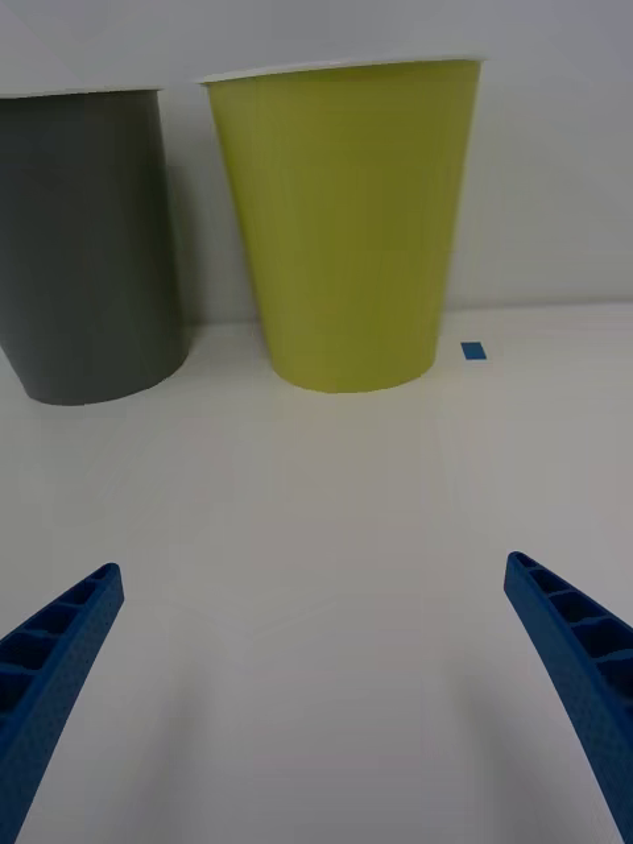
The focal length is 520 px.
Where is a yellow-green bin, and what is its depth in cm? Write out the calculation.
Location: (346, 212)
Opposite edges: (341, 66), (364, 389)
Span in the image = sqrt((364 - 341)^2 + (389 - 66)^2) = 324 px
Real span ≈ 22.5 cm
Distance = focal length * real span / span in the image = 520 * 22.5 / 324 = 36.1 cm
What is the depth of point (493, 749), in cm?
19.6
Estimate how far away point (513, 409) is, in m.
0.395
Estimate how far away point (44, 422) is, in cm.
42.8
